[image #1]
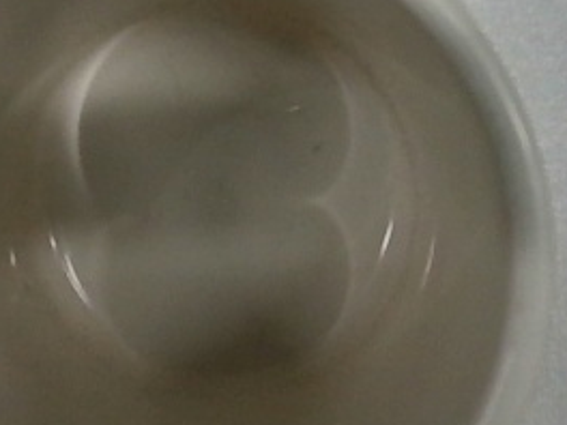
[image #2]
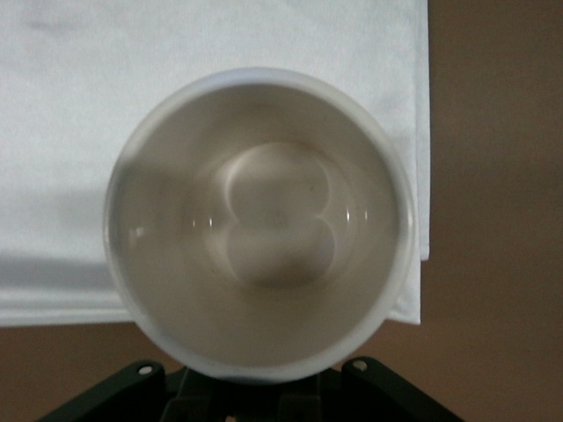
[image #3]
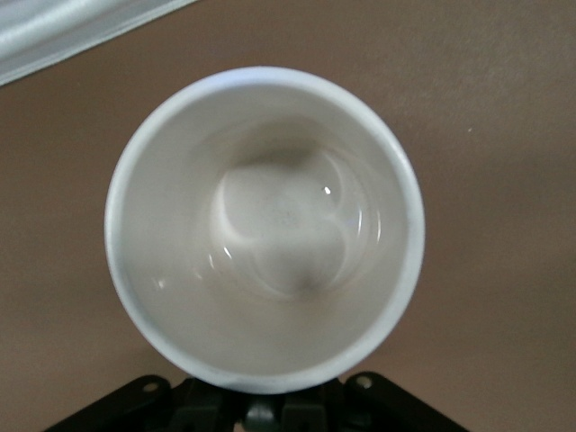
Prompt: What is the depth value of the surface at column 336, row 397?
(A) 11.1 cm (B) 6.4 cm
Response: (A)

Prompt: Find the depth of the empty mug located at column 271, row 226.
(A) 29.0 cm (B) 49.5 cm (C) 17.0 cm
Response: (C)

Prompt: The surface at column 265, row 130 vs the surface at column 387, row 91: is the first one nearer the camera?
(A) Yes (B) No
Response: (A)

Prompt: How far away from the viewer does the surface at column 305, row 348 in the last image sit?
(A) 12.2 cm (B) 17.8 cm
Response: (A)

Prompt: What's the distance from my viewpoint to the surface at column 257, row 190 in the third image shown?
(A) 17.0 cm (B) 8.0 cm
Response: (A)

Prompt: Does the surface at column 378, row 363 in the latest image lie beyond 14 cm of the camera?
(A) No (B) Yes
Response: (B)

